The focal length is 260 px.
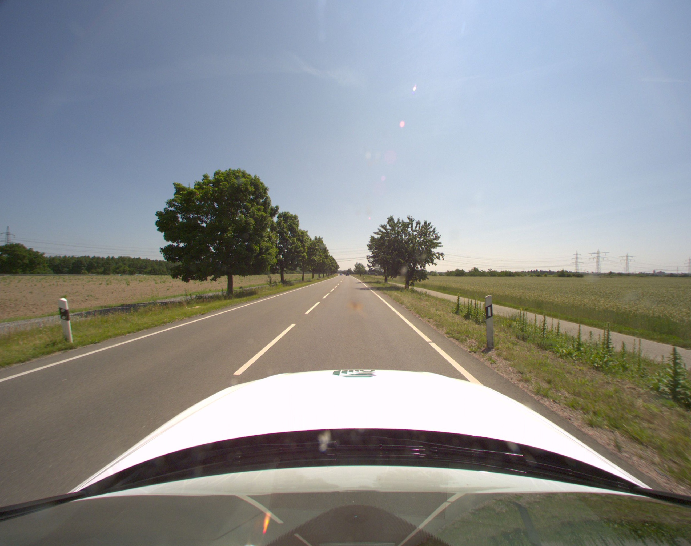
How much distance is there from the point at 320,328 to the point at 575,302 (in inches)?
589

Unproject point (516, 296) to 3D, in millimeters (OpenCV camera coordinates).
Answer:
(12634, 1842, 19628)

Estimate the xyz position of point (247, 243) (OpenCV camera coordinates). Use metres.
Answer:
(-8.12, -2.16, 20.43)

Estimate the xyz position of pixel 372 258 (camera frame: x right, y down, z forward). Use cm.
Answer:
(381, -220, 4394)

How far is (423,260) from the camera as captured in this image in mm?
25767

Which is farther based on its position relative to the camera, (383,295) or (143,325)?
(383,295)

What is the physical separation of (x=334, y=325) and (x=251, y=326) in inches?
95.4

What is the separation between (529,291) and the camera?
21.1 meters

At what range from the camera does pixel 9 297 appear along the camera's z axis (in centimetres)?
2383

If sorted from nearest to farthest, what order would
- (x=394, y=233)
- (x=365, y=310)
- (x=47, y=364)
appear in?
(x=47, y=364) → (x=365, y=310) → (x=394, y=233)

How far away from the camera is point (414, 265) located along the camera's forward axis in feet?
88.1

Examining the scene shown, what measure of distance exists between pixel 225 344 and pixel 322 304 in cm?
726

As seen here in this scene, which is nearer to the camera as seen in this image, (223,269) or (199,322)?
(199,322)

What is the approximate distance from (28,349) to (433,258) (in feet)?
93.8

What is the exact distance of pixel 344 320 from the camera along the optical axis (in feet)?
27.5

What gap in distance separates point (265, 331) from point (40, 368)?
12.7 feet

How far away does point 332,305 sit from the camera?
1199cm

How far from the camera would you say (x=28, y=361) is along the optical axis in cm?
469

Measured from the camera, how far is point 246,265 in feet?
60.1

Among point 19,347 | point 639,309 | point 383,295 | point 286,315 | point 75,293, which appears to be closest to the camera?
point 19,347

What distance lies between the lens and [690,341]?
8.93 m

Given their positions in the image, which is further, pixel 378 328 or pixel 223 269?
pixel 223 269

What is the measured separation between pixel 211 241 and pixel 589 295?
2544cm
